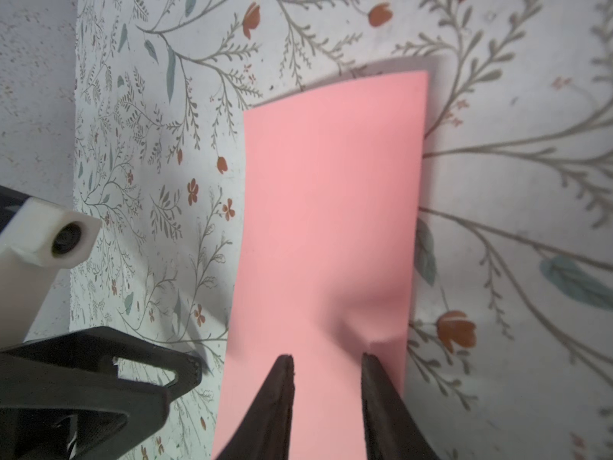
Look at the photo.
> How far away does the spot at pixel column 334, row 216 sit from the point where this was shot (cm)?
10.5 centimeters
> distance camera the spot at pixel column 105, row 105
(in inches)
12.6 inches
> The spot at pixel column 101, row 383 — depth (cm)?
12.4 centimeters
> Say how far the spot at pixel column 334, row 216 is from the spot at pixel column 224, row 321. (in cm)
10.3 centimeters
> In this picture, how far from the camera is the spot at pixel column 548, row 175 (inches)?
2.4 inches
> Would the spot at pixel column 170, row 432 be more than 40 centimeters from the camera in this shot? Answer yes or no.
No
